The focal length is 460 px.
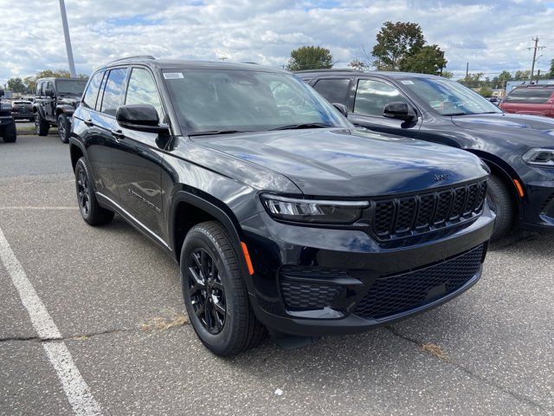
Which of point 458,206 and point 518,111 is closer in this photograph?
point 458,206

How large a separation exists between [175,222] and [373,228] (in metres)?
1.37

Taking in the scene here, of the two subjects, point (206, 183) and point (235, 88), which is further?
point (235, 88)

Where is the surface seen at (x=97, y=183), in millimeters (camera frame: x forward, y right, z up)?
(4699, -1854, 255)

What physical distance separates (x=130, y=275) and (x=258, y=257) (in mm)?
2111

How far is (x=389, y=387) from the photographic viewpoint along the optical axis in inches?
97.0

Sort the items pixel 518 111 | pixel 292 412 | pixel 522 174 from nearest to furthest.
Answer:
pixel 292 412
pixel 522 174
pixel 518 111

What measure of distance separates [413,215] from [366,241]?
1.08 ft

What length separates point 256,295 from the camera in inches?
89.4

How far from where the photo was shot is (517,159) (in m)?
4.25

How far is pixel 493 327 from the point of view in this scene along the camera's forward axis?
3.10 metres

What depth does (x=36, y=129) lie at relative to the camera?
17188mm

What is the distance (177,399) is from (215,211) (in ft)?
3.27

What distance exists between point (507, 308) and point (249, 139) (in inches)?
89.0

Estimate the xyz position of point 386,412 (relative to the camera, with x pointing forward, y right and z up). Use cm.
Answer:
(227, 55, -102)

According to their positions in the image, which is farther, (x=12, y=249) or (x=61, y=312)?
(x=12, y=249)

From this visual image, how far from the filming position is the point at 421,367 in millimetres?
2643

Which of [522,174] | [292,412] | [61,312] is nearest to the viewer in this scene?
[292,412]

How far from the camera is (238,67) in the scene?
148 inches

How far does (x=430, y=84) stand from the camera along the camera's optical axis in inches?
225

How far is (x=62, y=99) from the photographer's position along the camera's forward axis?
13.9m

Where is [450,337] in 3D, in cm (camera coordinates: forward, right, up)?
(296, 113, -84)

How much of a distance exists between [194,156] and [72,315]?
59.1 inches
